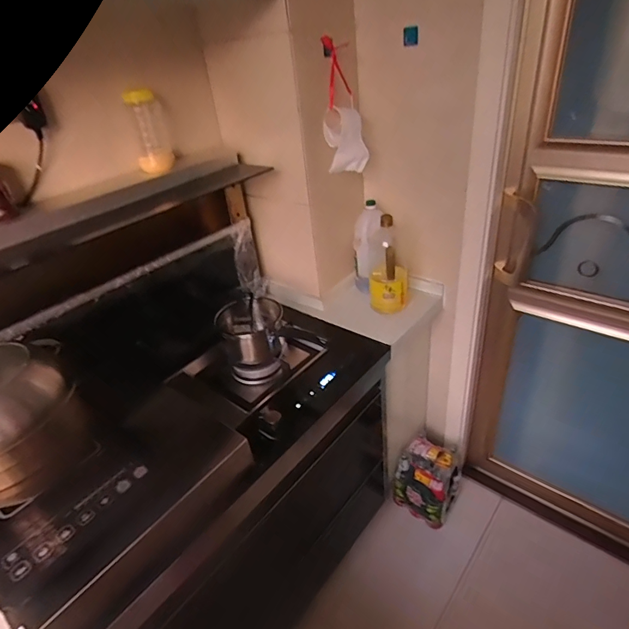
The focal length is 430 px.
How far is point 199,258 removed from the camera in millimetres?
1211

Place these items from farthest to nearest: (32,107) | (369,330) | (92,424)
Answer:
(369,330), (32,107), (92,424)

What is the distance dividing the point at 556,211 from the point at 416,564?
1.308 meters

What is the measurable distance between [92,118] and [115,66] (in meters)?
0.143

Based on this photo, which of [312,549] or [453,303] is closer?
[453,303]

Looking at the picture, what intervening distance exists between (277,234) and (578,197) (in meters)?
0.802

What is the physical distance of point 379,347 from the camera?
1.152 meters

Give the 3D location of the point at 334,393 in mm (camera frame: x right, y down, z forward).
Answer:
(53, 207, 1116)

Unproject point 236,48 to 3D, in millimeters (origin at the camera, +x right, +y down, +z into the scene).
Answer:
(-190, -646, 1038)

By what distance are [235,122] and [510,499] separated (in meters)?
1.566

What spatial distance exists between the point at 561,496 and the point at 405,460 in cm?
58.5

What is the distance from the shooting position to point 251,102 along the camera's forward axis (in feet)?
3.680

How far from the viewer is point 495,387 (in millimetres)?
1494

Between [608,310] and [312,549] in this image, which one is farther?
[312,549]

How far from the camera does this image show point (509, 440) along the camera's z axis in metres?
1.712

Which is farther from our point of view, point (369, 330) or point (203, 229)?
point (369, 330)

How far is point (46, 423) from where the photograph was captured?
0.688m

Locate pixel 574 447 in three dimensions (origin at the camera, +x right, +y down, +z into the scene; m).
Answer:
(0.973, 0.498, 1.600)

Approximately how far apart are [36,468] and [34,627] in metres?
0.219

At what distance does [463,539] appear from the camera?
157.9 cm

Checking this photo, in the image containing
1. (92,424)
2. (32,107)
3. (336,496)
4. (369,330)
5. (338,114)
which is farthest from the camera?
(336,496)

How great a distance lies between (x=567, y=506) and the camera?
1.488 m

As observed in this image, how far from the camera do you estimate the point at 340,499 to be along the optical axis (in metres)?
1.610
